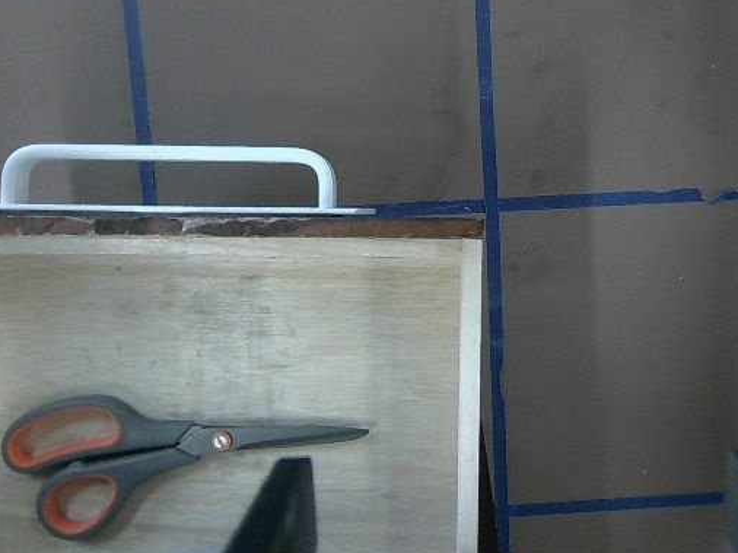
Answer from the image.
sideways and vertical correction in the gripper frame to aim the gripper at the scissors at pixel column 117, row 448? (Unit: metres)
left: 0.204 m and down: 0.087 m
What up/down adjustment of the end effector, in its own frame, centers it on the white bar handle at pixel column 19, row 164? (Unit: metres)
up: 0.069 m
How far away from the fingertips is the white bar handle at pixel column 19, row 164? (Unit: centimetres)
30.9 cm
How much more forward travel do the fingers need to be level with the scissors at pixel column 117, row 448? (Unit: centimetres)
20.5 cm
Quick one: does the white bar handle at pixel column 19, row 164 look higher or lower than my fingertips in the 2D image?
higher
